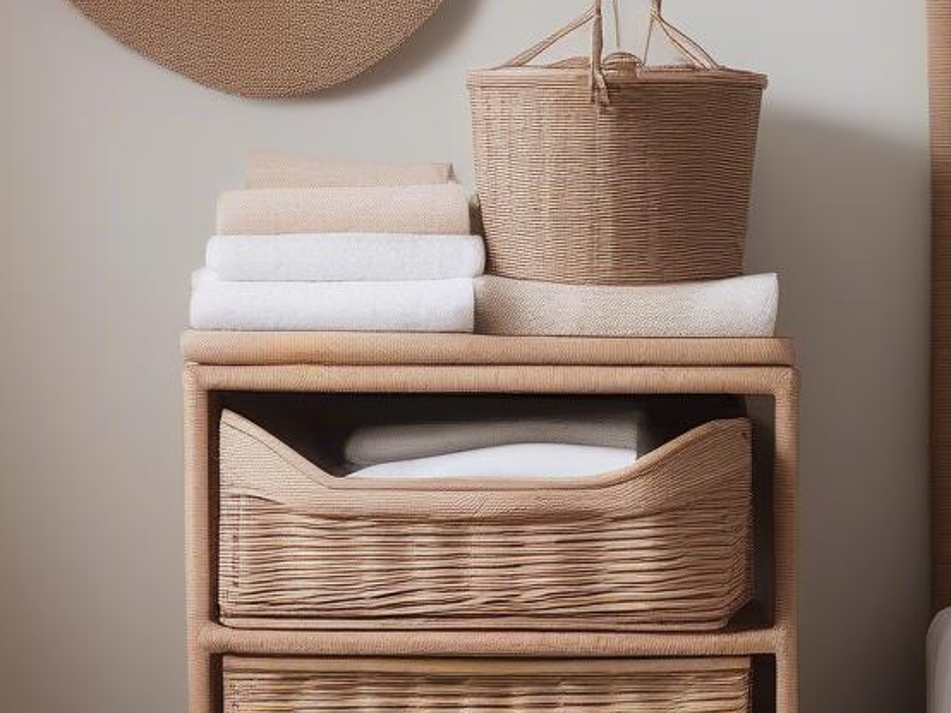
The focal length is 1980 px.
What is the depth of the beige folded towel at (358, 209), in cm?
202.7
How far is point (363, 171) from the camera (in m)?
2.143
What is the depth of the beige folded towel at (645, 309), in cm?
202.3
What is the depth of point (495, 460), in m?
2.002
